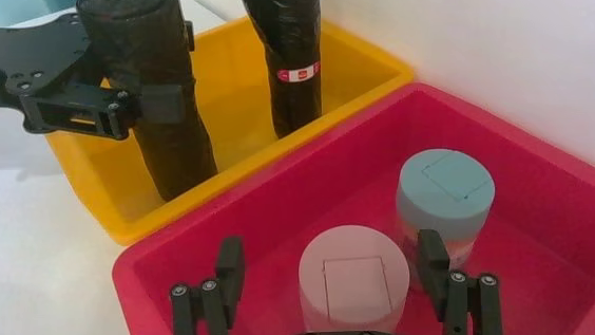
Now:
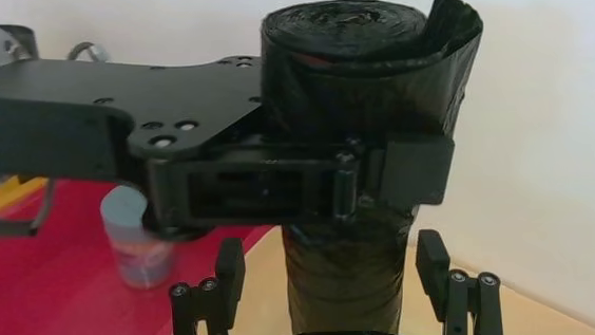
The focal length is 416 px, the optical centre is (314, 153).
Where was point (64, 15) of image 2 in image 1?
out of view
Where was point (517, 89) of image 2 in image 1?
out of view
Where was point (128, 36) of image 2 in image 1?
out of view
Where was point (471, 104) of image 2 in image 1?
out of view
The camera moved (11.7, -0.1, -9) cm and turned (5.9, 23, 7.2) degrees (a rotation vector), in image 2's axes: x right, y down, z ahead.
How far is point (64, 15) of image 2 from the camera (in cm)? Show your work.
Match in image 1: out of view, so can't triangulate
Depth ≈ 41.5 cm
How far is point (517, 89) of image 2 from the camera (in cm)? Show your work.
Match in image 1: out of view, so can't triangulate
Depth ≈ 24.7 cm
